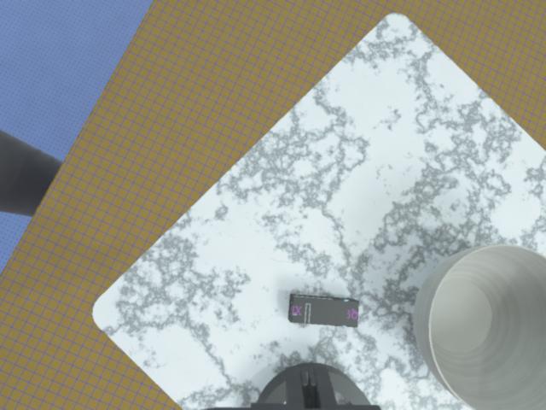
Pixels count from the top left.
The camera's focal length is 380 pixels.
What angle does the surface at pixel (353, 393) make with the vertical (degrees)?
roughly 90 degrees

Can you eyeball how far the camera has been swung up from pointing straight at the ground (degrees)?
roughly 9 degrees

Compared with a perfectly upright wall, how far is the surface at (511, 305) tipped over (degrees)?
roughly 39 degrees

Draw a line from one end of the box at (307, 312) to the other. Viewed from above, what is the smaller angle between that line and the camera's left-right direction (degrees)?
roughly 5 degrees

